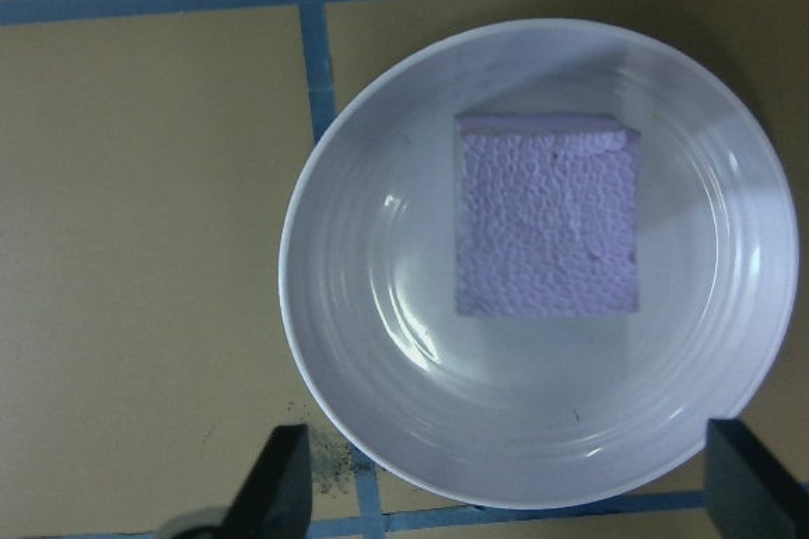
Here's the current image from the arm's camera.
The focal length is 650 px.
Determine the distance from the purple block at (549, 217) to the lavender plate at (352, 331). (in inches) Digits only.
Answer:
4.3
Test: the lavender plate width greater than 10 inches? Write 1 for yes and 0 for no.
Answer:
0
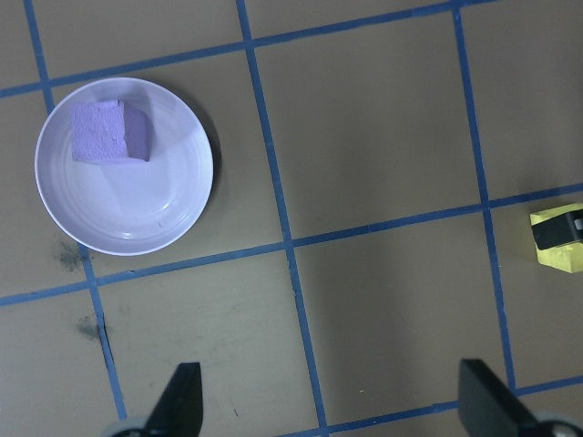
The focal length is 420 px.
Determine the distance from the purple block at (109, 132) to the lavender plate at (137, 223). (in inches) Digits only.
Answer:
4.6
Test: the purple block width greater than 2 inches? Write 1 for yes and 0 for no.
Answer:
1
